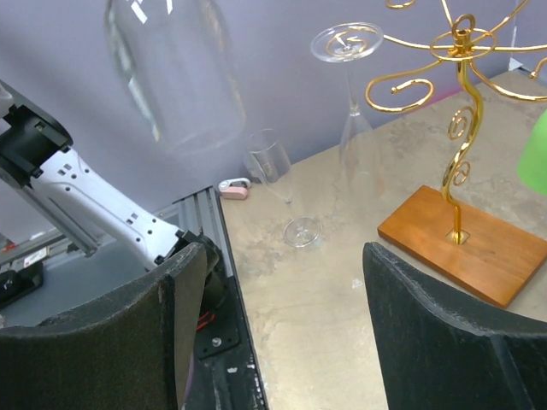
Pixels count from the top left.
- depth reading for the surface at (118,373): 7.3 cm
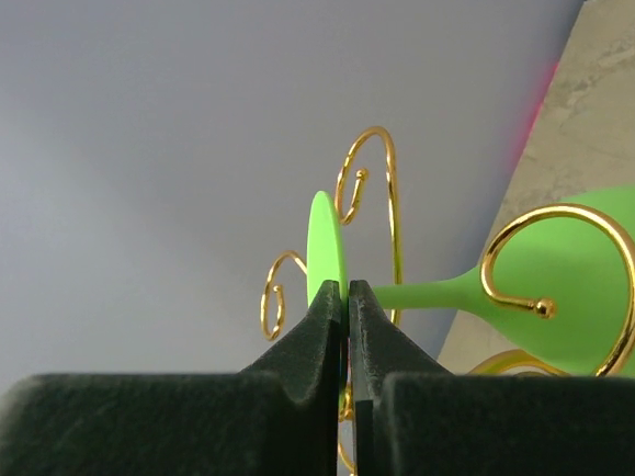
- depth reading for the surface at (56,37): 47.1 cm
